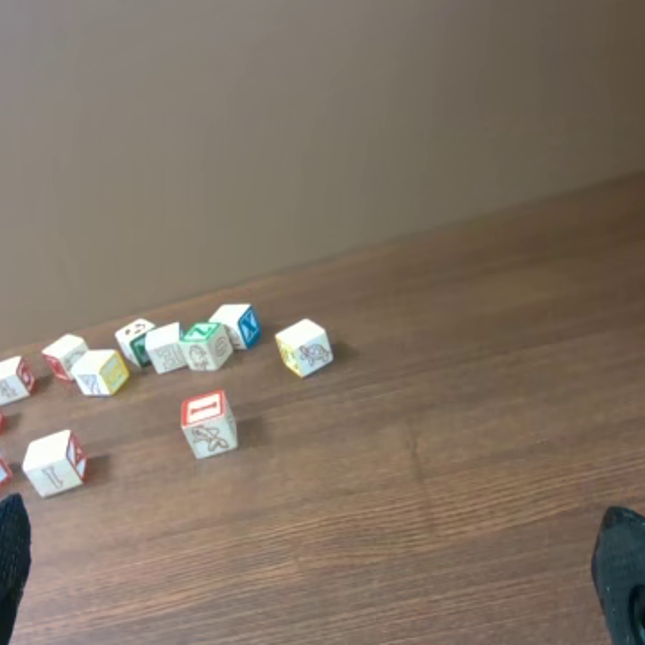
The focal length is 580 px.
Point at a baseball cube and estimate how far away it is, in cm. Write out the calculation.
Location: (54, 466)
Edge pixels: (45, 438), (65, 490)
Apparent size = √((65 - 45)² + (490 - 438)²) = 56 px
True size ≈ 3.9 cm
Depth = focal length · true size / apparent size = 580 · 3.9 / 56 = 40.4 cm
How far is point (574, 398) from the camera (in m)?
0.358
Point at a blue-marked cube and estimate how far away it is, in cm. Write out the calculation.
Location: (237, 316)
Edge pixels: (223, 304), (255, 341)
Apparent size = √((255 - 223)² + (341 - 304)²) = 49 px
True size ≈ 4.3 cm
Depth = focal length · true size / apparent size = 580 · 4.3 / 49 = 50.9 cm
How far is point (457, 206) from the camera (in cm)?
62.2
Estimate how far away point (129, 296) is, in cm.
63.4
